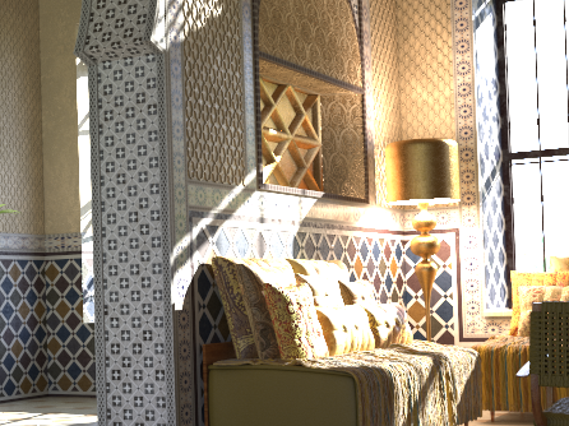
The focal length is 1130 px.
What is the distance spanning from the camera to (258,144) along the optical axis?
9691 millimetres

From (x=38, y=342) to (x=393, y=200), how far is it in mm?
5635

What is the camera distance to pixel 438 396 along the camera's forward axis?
9.35 m

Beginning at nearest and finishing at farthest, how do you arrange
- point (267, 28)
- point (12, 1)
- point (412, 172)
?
point (267, 28), point (412, 172), point (12, 1)

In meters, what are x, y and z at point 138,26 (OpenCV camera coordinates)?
(-1.08, -1.38, 8.36)

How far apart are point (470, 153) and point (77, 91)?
5.40 m

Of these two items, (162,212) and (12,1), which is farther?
(12,1)

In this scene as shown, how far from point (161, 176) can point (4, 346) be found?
6.70 m

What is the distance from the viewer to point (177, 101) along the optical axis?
856 centimetres

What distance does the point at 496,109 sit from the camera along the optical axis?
522 inches

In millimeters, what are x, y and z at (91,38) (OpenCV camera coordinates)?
(-1465, -1321, 8525)

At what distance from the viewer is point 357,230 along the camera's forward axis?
11584mm

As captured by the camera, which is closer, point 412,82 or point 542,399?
point 542,399

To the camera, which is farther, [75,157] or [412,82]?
[75,157]

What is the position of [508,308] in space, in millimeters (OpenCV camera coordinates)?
(2543, 1094, 13213)

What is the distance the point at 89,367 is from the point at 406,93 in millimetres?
5425

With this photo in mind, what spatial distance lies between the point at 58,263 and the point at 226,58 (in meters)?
6.45

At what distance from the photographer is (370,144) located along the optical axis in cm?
1203

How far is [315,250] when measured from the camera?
10.6 m

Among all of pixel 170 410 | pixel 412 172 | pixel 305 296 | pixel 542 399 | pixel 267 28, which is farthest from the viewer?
pixel 412 172

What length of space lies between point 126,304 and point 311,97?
381 cm

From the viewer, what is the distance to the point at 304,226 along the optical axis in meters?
10.4

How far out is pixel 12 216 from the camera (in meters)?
14.4
